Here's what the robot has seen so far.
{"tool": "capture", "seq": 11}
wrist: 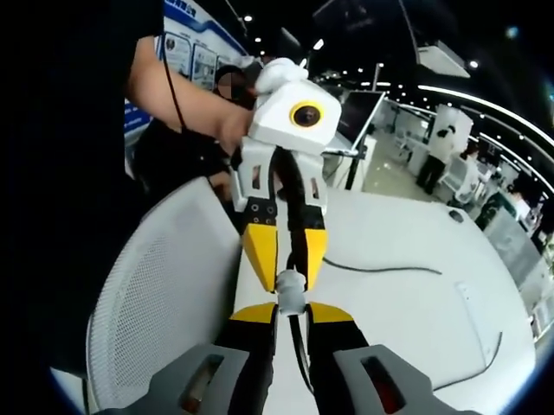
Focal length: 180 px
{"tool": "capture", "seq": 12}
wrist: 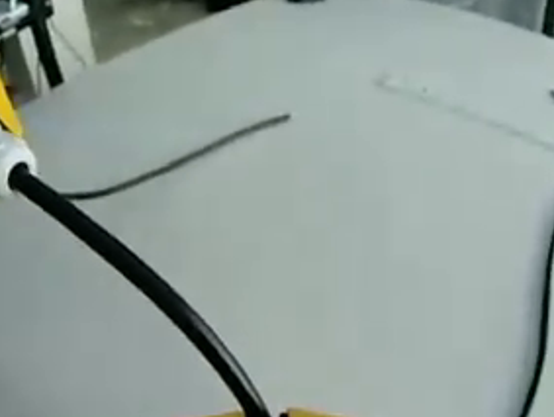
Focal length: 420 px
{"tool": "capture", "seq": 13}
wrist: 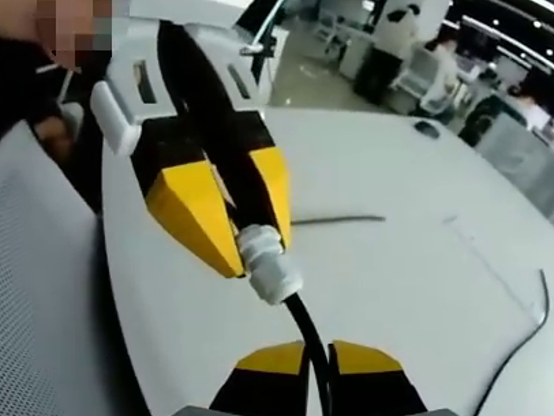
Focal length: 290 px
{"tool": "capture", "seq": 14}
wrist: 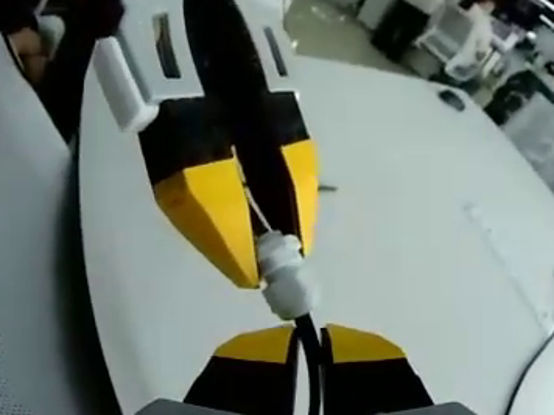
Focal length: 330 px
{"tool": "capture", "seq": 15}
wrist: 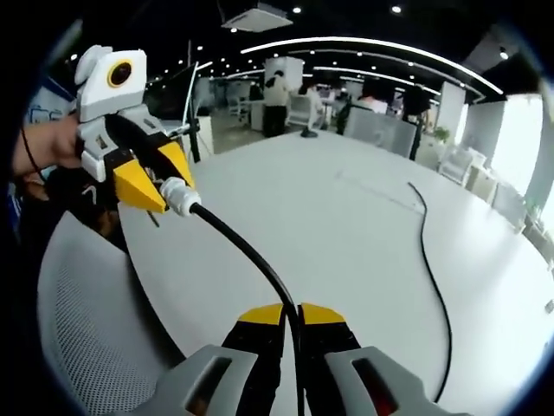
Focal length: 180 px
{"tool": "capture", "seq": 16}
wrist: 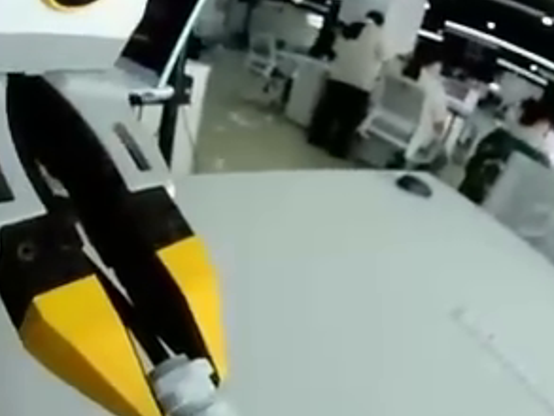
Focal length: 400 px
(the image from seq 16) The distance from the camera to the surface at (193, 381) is 0.103 m.
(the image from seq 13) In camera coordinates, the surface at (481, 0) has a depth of 2.932 m.
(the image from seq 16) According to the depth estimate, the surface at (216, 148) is 3.058 m from the camera.
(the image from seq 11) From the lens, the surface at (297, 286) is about 0.118 m away.
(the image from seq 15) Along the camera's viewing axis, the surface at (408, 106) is 2.342 m out.
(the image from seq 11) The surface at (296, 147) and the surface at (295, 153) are 0.009 m apart.
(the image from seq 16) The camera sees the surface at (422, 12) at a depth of 4.763 m.
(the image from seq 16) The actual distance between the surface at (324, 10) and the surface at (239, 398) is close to 5.571 m.
